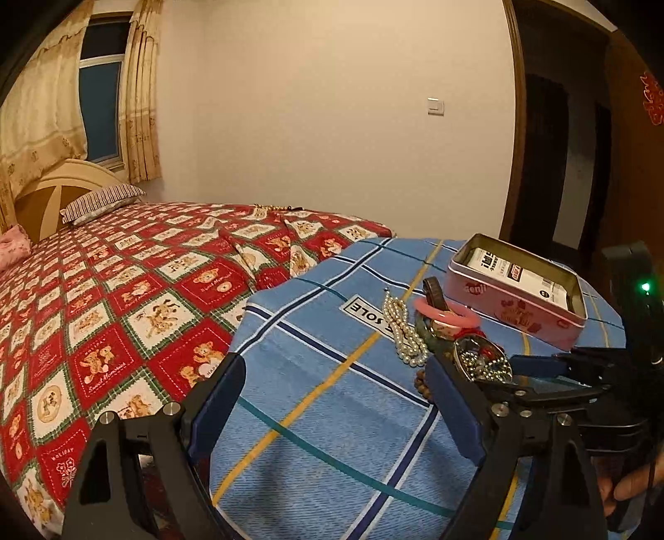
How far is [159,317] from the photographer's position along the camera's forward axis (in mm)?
247

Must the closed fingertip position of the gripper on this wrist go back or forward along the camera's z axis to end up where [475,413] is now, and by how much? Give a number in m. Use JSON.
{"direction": "back", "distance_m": 0.065}

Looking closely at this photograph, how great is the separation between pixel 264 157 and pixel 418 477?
1.863 m

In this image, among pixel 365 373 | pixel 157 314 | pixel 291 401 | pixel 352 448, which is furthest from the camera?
pixel 157 314

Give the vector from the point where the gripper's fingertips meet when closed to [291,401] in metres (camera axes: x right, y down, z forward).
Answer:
(-0.030, 0.045, 0.034)

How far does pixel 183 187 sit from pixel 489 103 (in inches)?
91.80

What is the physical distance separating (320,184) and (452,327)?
147.9 centimetres

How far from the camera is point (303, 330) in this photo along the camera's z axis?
222 millimetres

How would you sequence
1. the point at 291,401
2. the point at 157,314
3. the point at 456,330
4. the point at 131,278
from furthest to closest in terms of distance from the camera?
1. the point at 131,278
2. the point at 157,314
3. the point at 456,330
4. the point at 291,401

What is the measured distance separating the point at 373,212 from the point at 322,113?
0.693 m

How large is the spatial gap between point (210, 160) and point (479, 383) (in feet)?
7.536

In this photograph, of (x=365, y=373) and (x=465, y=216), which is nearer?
(x=365, y=373)

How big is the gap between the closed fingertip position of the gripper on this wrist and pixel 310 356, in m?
0.077

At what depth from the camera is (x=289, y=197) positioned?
1.666m

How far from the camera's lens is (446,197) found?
123.8cm

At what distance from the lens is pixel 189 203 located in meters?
0.917

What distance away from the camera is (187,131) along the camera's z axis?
163.6 cm

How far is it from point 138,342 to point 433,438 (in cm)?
28.9

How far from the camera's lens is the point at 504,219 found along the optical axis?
113.7cm

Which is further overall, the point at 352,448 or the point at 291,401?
the point at 291,401

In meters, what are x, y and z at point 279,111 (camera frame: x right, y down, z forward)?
(-0.357, -1.147, 1.362)

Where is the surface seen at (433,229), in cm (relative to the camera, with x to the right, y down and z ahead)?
(56.5, -32.7, 136.0)

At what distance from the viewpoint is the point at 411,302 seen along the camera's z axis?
0.290 metres

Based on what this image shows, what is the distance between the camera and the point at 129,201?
115.8 centimetres

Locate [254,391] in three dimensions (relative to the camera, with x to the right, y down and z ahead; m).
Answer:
(-0.058, 0.076, 0.170)

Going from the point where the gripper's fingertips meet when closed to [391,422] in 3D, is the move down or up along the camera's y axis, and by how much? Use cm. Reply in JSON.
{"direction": "down", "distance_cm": 5.7}

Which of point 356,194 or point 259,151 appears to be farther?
point 259,151
